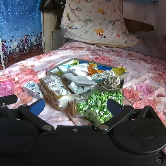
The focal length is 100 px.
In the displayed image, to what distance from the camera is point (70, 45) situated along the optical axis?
3.600 ft

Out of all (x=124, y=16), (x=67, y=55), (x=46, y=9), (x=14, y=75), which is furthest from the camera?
(x=124, y=16)

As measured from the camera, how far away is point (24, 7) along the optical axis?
725 millimetres

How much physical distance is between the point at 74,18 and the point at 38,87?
51.18 inches

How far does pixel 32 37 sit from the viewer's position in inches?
42.88

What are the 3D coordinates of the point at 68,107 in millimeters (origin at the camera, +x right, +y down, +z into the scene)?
(-42, 71, 261)

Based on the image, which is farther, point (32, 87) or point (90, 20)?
point (90, 20)

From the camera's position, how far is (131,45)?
0.901m

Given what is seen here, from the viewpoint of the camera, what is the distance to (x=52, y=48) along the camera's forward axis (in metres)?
1.572

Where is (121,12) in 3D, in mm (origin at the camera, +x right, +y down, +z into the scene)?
(633, -1114, 1113)

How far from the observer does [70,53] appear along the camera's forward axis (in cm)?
92.3

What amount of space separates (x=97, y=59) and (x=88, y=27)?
61.7 centimetres

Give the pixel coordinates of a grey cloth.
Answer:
(79, 81)

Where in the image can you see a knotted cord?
(112, 80)

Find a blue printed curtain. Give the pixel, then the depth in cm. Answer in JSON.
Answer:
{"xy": [13, 25], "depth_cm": 70.0}

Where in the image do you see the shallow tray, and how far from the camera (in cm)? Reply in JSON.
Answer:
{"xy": [51, 72], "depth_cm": 41.6}

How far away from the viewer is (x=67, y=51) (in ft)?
3.165

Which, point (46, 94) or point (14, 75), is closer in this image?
point (46, 94)

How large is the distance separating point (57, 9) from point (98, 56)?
42.39 inches

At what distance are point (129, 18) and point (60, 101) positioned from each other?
1742 mm

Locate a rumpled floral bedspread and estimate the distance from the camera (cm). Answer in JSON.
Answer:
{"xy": [147, 76], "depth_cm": 56.1}

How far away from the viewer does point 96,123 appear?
0.211 metres
